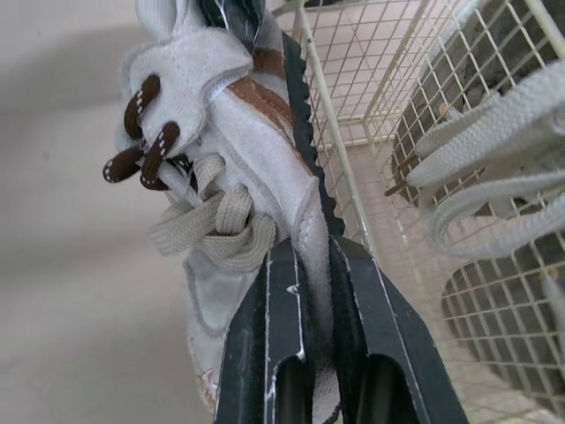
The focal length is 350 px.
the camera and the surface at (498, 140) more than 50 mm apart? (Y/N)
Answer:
Y
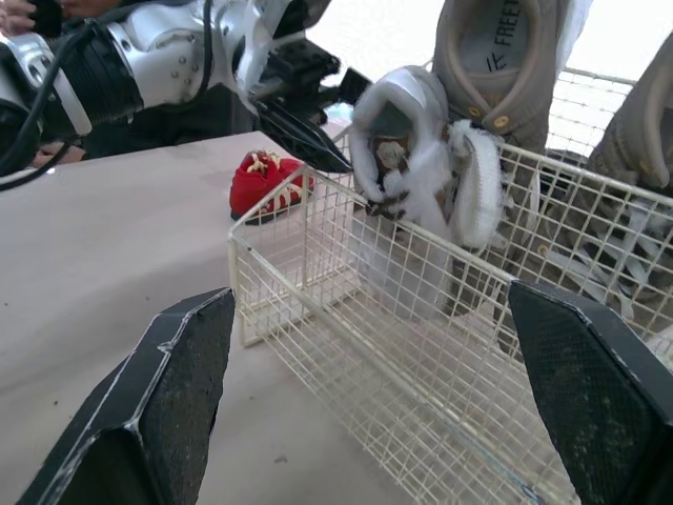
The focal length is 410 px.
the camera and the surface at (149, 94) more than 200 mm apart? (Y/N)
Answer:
Y
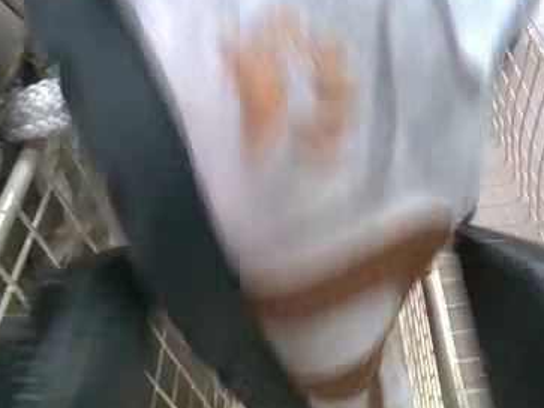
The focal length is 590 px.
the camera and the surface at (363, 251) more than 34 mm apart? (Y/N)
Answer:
Y
